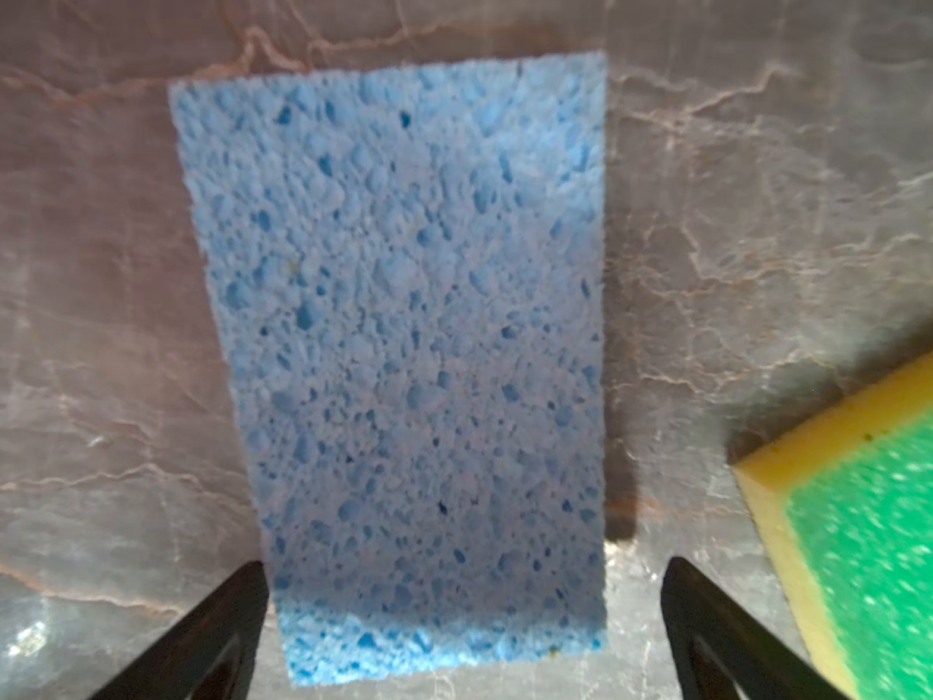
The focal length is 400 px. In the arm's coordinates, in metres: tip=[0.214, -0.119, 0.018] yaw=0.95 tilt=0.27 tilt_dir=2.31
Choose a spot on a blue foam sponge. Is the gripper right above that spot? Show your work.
Blue foam sponge: pixel (434, 318)
Going straight down, the gripper lands at: (464, 581)
Error right in the picture ≈ -0.007 m
Error up in the picture ≈ 0.059 m
Picture right, in the arm's axes = (cos(yaw), sin(yaw)) = (cos(0.95), sin(0.95)) = (0.582, 0.813)
Picture up, in the arm's axes = (-sin(yaw), cos(yaw)) = (-0.813, 0.582)
Move = error right × picture right + error up × picture up = -0.007 × (0.582, 0.813) + 0.059 × (-0.813, 0.582) = (-0.052, 0.029) m
New position = tip + move = (0.214, -0.119) + (-0.052, 0.029) = (0.162, -0.090) m
Length of the move = √((-0.052)² + 0.029²) = 0.060 m
Lined up (within 0.02 m)? 0.060 ≥ 0.02, so no
